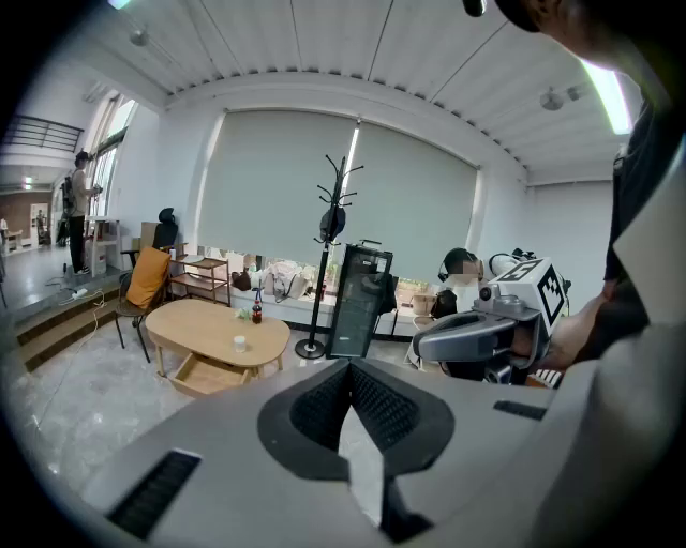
The distance from the camera to the surface at (232, 303) is 1.63 m.
Depth comparison of the surface at (434, 354) and the surface at (442, 214): the farther is the surface at (442, 214).
The Euclidean distance from the surface at (248, 161) to the surface at (442, 214) measures 2.46 m.
The distance of the surface at (220, 173) from the surface at (293, 139) is about 0.99 m.
Looking through the camera, the surface at (293, 139) is about 1.50 m away.
